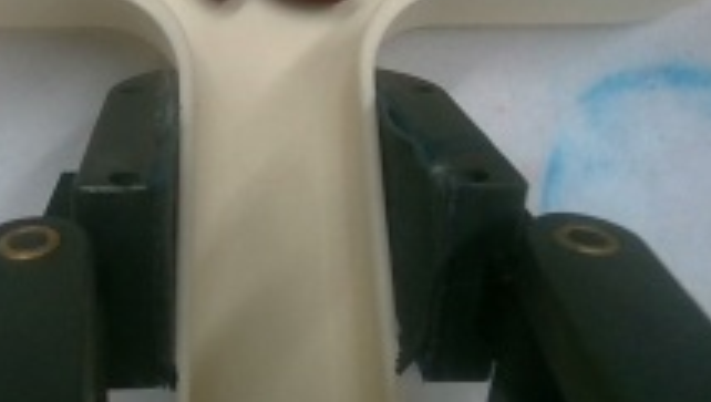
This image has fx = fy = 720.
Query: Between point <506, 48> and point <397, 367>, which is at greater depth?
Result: point <506, 48>
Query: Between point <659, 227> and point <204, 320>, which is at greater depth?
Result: point <659, 227>
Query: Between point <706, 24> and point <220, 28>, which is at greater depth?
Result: point <706, 24>
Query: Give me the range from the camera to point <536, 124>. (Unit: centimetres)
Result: 12.0
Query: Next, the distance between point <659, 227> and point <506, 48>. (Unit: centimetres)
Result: 3.6
